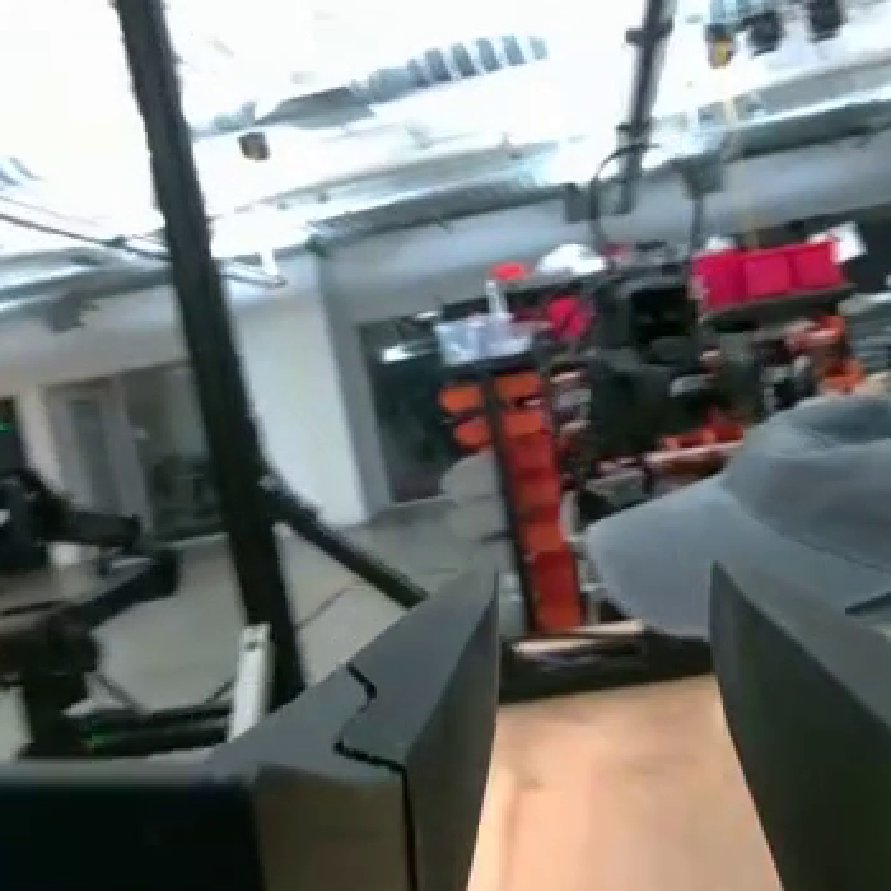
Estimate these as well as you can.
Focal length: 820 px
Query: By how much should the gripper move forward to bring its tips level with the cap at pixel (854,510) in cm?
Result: 22.9 cm
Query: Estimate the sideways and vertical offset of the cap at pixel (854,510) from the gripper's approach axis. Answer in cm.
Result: Right: 13.4 cm, down: 9.2 cm
